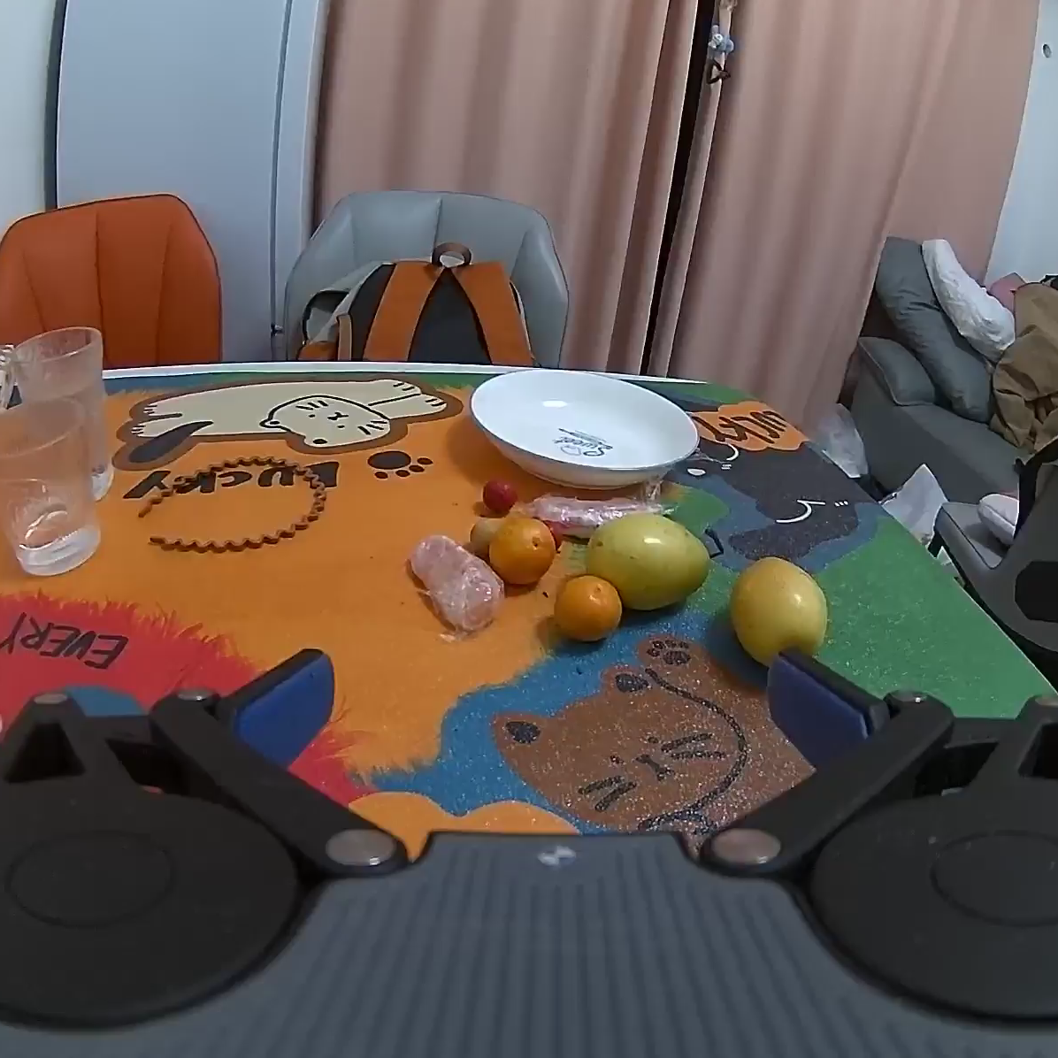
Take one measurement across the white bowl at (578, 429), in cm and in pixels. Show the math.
Actual size ≈ 19.9 cm
Edge pixels: (470, 407), (692, 452)
Size in the image = √((692 - 470)² + (452 - 407)²) = 227 px
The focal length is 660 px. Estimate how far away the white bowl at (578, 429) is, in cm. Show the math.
Depth = focal length × actual size / size in the image = 660 × 19.9 / 227 = 57.9 cm
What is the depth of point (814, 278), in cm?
199.3
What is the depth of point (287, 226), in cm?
114.6
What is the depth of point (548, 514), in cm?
48.7
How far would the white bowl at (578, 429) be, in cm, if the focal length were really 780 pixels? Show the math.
Depth = focal length × actual size / size in the image = 780 × 19.9 / 227 = 68.4 cm
